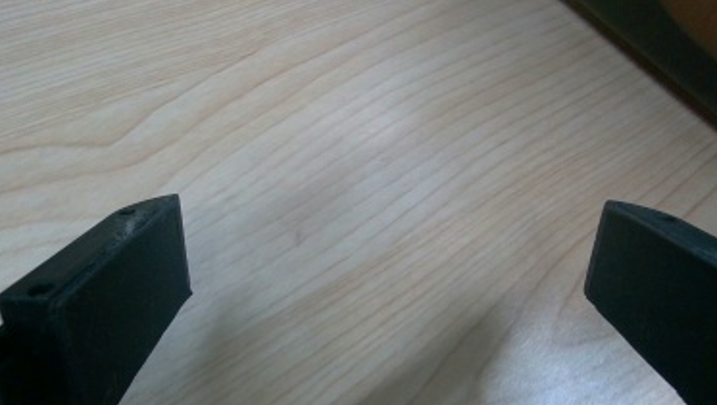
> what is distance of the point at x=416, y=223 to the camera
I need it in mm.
The point at x=416, y=223 sits about 126 mm away.
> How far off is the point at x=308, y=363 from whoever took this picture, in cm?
About 10.6 cm.
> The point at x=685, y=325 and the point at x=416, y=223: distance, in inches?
The distance is about 2.7 in.
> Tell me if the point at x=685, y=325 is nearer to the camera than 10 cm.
Yes
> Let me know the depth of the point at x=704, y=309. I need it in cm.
Its depth is about 6.8 cm.
